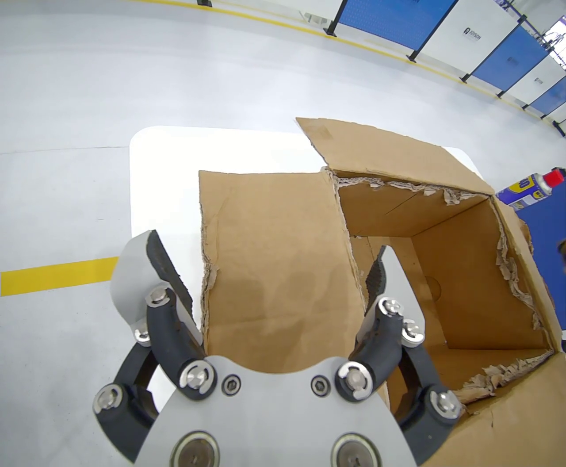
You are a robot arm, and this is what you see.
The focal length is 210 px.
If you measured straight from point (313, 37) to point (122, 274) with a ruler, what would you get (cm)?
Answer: 302.1cm.
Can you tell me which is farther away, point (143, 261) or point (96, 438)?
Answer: Point (96, 438).
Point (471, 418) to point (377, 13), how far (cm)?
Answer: 357.3cm.
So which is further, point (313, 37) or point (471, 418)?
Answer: Point (313, 37).
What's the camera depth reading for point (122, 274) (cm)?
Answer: 9.1cm.
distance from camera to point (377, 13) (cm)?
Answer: 222.1cm.
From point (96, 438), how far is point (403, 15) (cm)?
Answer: 427.9cm.
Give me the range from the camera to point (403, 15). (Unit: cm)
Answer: 227.7cm.
